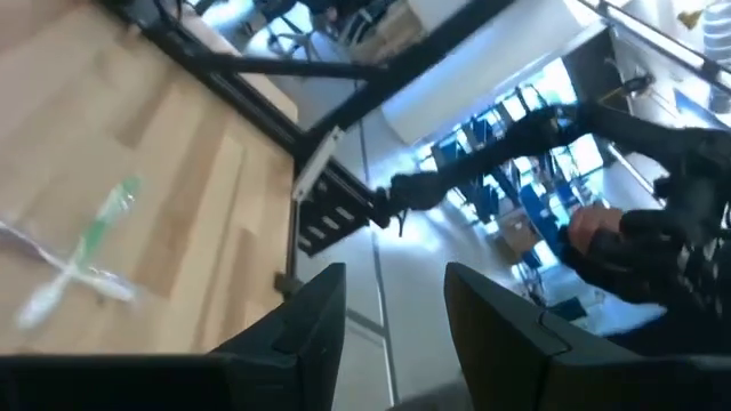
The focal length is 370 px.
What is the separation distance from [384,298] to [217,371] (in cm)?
258.8

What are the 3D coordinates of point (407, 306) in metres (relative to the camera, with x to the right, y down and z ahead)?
(0.291, 0.725, 2.751)

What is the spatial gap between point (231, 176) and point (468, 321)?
49.6cm

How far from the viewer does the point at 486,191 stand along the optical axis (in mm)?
5247

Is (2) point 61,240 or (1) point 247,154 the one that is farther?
(1) point 247,154

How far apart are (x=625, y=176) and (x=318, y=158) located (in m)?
5.368

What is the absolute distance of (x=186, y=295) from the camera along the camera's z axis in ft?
1.230

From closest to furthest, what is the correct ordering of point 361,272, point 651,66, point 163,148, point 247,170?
point 163,148, point 247,170, point 361,272, point 651,66

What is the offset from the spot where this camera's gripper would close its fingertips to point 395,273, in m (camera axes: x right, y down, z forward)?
(0.206, 0.482, 2.780)

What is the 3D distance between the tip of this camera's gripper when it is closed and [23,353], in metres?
0.298

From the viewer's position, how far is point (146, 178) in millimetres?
409

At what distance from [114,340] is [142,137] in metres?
0.240

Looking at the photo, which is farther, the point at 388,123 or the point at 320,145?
the point at 388,123

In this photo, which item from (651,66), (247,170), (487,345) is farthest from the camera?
(651,66)

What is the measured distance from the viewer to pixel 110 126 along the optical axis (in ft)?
1.325

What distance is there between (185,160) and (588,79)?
17.710 ft

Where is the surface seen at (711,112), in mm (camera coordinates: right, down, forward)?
(2875, -811, 3069)

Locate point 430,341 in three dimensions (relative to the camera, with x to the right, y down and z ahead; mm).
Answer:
(461, 987, 2743)

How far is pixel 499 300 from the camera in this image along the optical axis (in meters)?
0.079

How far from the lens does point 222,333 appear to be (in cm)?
38.6

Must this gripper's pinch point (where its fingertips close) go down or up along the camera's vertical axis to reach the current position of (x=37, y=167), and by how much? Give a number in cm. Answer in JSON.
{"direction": "up", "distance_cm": 5.6}

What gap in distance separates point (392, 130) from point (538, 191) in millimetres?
2211

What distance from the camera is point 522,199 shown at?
16.982 feet

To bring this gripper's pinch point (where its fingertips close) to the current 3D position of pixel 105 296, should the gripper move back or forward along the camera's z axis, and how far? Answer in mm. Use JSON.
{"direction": "forward", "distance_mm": 203}

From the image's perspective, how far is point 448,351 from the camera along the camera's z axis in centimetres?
290.6

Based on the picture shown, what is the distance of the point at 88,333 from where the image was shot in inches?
11.38

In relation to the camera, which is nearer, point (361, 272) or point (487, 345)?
point (487, 345)
